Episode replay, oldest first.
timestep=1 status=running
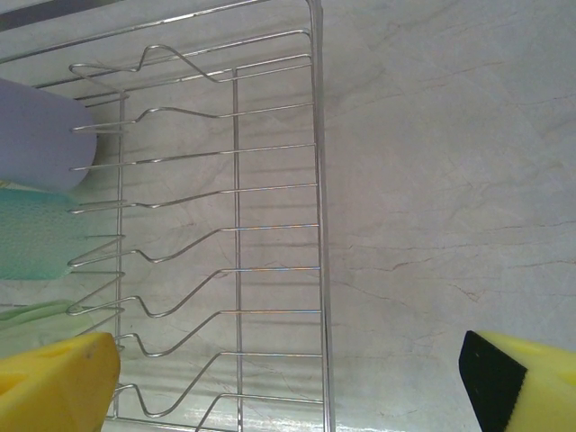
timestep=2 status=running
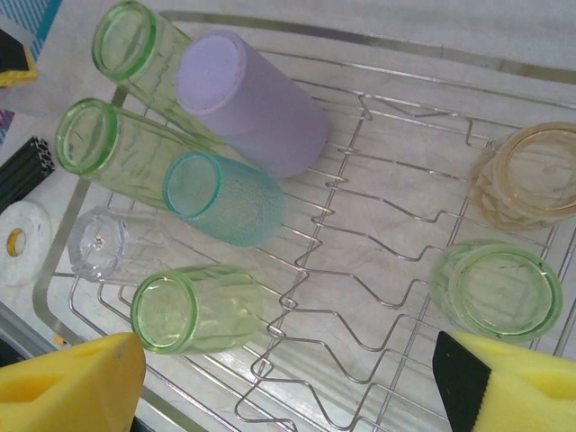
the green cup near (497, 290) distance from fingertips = 167 mm
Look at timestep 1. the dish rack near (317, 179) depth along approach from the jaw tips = 197 mm
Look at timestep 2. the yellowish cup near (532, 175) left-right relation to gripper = Right
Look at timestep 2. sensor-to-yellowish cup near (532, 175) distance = 215 mm
